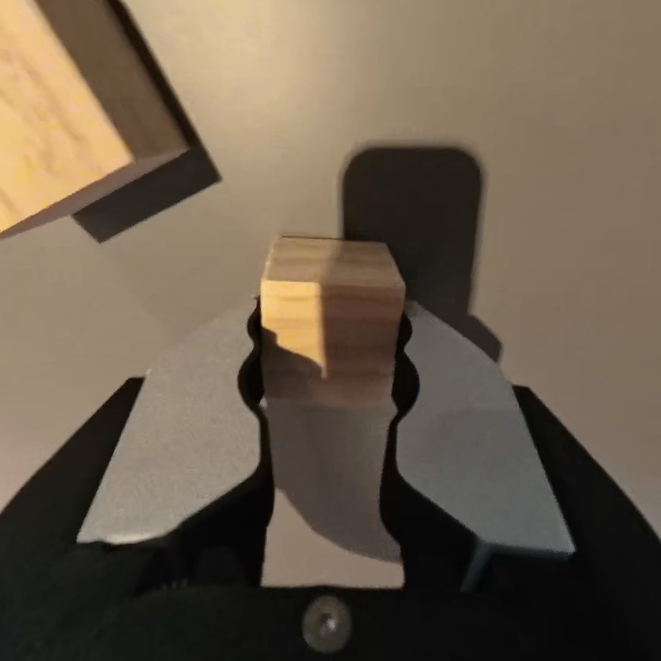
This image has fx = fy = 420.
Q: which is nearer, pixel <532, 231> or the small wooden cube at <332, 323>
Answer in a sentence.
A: The small wooden cube at <332, 323> is closer to the camera.
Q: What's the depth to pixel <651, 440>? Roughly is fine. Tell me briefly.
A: 20 cm from the camera.
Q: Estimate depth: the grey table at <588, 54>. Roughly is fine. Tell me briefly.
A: Roughly 13 cm from the viewpoint.
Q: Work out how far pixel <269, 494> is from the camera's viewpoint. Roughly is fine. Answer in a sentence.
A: I'd estimate 7 cm.
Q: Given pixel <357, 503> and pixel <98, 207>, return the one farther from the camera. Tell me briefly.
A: Pixel <357, 503>, I'd say.
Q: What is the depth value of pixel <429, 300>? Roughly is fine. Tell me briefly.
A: Estimated at 16 cm.
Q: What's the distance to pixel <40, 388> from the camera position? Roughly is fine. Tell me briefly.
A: Looks like 18 cm.
